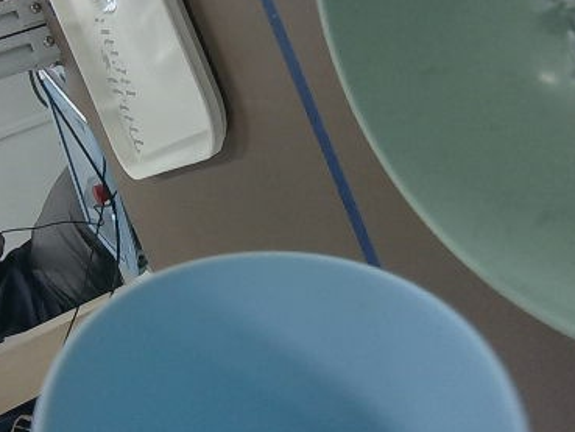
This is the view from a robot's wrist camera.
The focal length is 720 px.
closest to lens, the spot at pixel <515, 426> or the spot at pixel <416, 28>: the spot at pixel <515, 426>
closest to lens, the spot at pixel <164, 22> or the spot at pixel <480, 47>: the spot at pixel <480, 47>
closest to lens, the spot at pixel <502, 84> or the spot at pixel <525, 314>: the spot at pixel <502, 84>
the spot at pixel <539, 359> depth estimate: 10 inches
